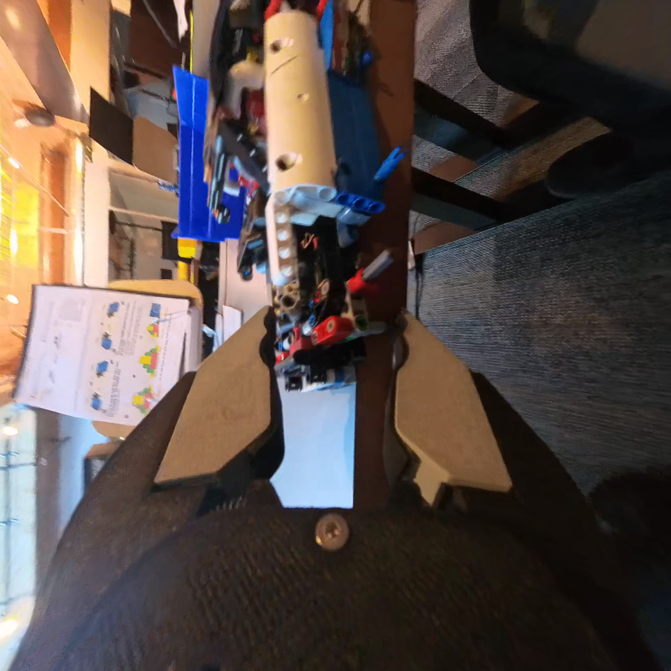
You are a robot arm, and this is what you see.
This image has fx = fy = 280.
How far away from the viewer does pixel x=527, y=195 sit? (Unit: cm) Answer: It's about 69.5 centimetres away.
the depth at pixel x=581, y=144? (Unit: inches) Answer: Around 24.0 inches.
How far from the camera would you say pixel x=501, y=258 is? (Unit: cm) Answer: 77.0 centimetres.
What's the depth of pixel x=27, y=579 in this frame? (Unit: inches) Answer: Roughly 196.6 inches from the viewpoint.
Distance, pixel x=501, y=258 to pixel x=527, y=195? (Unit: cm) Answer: Close to 15.5 centimetres.
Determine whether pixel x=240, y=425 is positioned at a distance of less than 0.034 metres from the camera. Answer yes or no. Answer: no
